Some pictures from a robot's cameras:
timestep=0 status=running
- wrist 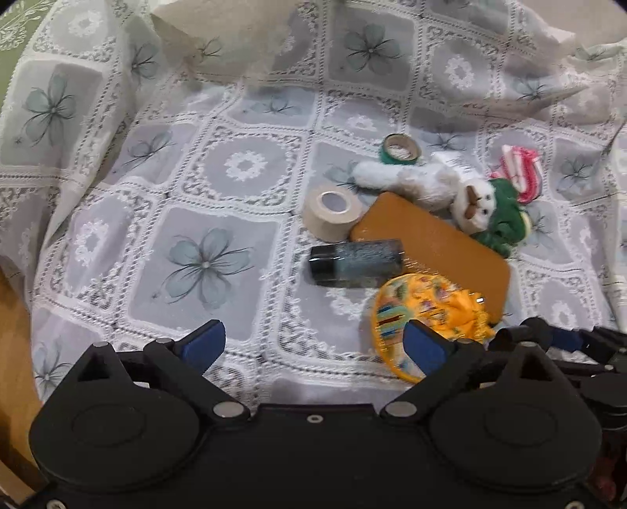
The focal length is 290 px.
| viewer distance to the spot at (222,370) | 17.4 centimeters |
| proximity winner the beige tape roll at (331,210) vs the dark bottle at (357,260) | the dark bottle |
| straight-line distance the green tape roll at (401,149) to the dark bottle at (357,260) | 20.3 centimeters |
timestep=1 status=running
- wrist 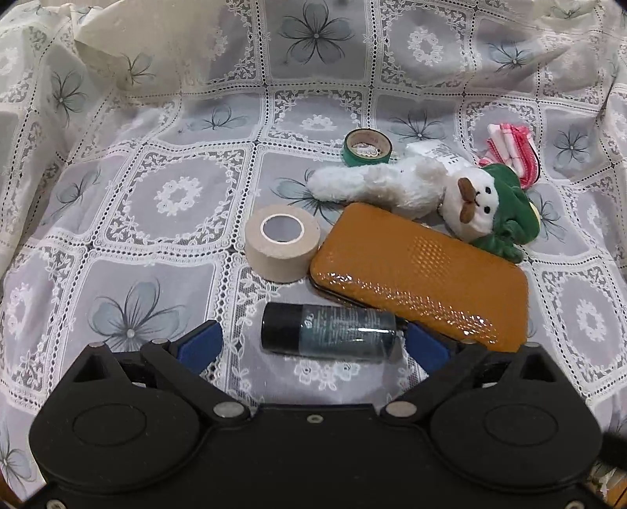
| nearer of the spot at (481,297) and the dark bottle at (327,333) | the dark bottle at (327,333) |
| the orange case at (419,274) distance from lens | 17.2 centimeters |
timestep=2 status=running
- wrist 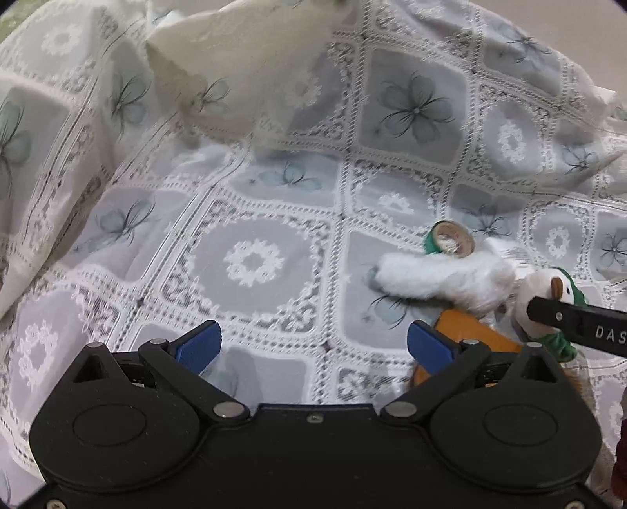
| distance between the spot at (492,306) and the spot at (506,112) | 21.7 centimeters |
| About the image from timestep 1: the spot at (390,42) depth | 24.1 centimeters |
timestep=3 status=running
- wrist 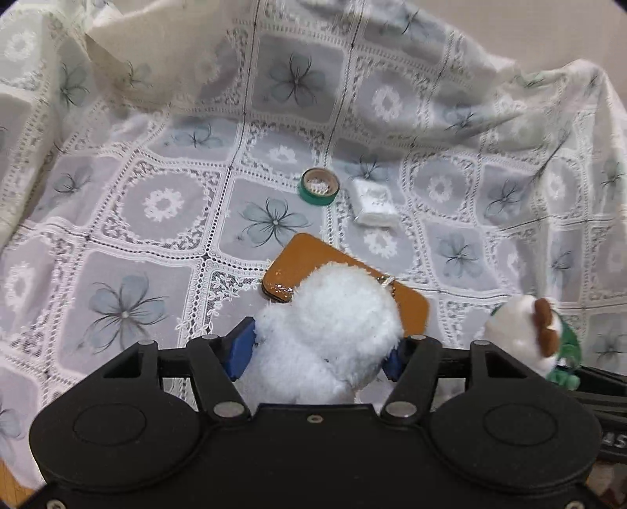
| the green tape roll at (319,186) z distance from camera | 35.3 centimeters |
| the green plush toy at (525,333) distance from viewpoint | 12.4 centimeters |
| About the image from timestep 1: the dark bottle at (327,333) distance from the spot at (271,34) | 29.5 centimeters |
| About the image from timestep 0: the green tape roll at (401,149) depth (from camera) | 33.4 centimeters |
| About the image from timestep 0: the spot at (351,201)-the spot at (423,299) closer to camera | the spot at (423,299) |
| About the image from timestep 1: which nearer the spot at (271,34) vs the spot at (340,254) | the spot at (340,254) |
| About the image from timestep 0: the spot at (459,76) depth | 29.4 centimeters |
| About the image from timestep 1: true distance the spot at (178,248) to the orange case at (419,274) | 16.3 centimeters |
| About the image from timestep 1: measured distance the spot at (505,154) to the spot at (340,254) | 23.5 centimeters |
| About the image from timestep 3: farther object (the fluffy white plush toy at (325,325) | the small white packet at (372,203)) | the small white packet |
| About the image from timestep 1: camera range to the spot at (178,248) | 19.2 centimeters |
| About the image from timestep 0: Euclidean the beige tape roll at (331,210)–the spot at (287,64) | 24.7 centimeters |
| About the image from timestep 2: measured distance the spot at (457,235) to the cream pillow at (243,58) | 27.9 centimeters |
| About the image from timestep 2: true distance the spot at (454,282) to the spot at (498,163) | 17.5 centimeters |
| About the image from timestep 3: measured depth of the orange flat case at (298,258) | 25.6 centimeters |
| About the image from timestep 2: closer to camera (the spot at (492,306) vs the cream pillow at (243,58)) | the spot at (492,306) |
